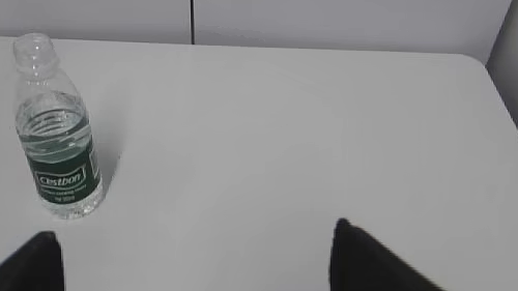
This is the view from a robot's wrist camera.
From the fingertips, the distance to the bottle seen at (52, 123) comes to 13 in.
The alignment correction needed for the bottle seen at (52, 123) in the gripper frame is 4 in left and 3 in down.
